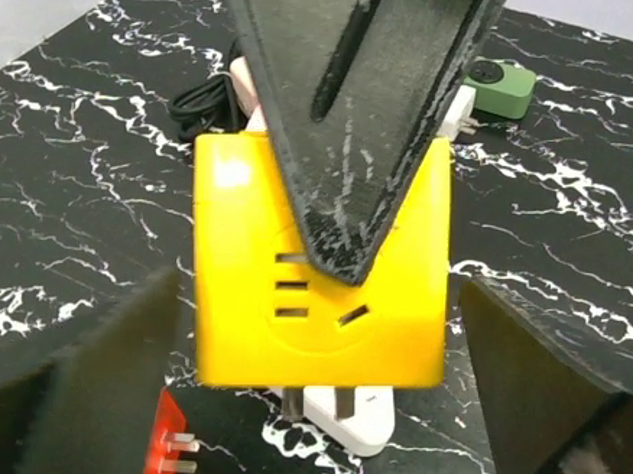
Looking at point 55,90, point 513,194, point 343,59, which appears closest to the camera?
point 343,59

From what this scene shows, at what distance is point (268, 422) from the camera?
1.255ft

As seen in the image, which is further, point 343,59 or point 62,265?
point 62,265

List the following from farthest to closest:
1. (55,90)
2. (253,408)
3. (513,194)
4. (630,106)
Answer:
1. (55,90)
2. (630,106)
3. (513,194)
4. (253,408)

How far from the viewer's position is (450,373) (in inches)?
15.59

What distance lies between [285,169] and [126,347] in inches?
1.94

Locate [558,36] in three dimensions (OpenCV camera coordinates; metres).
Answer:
(0.280, -0.231, 0.633)

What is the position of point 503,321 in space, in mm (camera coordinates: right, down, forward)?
(42, 19, 125)

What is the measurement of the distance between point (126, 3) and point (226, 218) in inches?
27.72

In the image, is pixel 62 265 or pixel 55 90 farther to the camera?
pixel 55 90

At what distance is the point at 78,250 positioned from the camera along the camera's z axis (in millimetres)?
480

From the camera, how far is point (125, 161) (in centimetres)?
54.3

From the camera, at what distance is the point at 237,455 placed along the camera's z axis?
0.37m

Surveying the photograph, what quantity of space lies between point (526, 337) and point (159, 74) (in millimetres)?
592

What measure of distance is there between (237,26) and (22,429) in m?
0.08

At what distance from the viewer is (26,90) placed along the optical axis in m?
0.62

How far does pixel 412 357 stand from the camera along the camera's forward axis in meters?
0.13

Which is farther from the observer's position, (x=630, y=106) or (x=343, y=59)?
(x=630, y=106)

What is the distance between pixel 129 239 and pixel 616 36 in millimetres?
575

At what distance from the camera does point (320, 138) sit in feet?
0.39

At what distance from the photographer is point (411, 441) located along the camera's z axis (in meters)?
0.37

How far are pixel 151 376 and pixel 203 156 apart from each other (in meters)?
0.05

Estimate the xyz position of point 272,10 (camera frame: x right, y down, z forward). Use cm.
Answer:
(-0.9, -4.7, 11.5)
